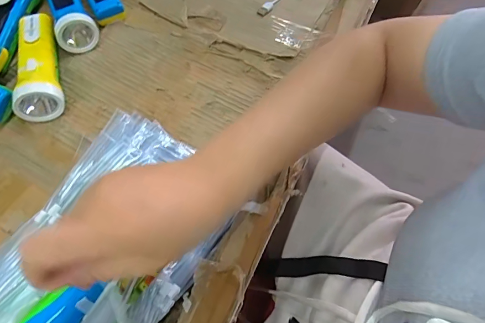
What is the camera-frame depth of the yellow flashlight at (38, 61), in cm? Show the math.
Opposite edges: (38, 12), (38, 122)
Physical size across the view ≈ 14.0 cm
Size in pixels = 122 - 12 = 110 px
Focal length ≈ 340 px
Distance from the camera = focal length × physical size / size in pixels = 340 × 14.0 / 110 = 43.3 cm
